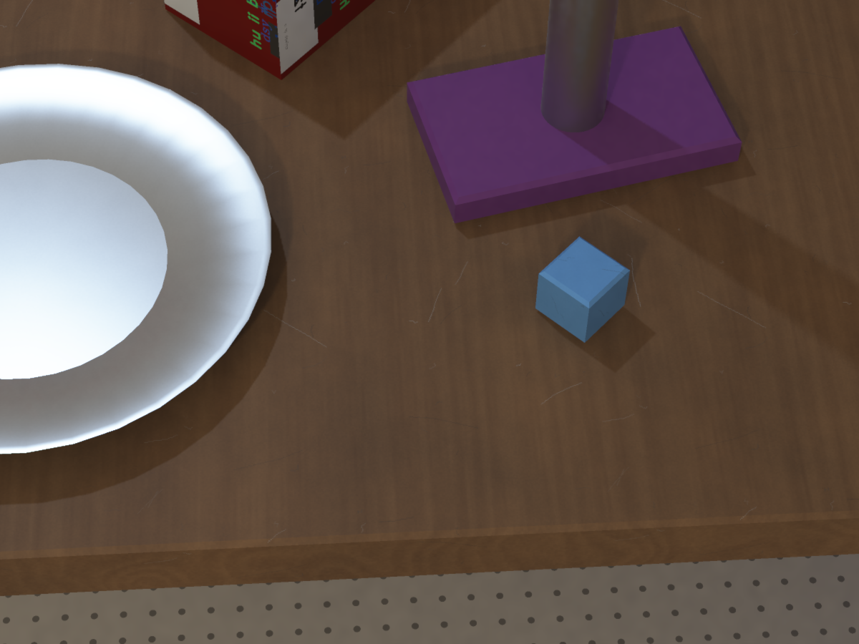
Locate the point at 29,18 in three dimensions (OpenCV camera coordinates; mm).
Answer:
(-171, -130, 801)

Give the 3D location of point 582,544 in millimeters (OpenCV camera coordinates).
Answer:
(54, 79, 664)

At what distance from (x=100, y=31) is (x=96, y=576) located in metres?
0.25

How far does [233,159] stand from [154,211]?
0.04 m

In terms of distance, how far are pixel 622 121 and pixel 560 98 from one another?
0.104 feet

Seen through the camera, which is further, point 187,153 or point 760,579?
point 760,579

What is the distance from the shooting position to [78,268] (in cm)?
71.5

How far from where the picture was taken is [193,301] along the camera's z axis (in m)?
0.70

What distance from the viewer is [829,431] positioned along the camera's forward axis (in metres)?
0.68

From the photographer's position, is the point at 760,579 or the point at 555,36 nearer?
the point at 555,36

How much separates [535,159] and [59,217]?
7.36 inches

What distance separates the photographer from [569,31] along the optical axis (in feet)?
2.30

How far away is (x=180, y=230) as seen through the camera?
724 mm

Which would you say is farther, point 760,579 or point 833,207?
point 760,579

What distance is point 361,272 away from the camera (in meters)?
0.72

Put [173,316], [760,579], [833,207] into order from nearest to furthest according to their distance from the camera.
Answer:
[173,316], [833,207], [760,579]

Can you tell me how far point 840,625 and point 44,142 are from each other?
781 millimetres

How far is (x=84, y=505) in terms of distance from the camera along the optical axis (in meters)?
0.66

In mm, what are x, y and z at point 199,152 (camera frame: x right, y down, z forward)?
(-91, -67, 738)

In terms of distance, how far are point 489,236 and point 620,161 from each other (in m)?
0.06

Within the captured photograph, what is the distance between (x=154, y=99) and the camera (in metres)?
0.75

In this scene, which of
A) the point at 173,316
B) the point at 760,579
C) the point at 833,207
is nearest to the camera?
the point at 173,316

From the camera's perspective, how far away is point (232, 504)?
658 mm
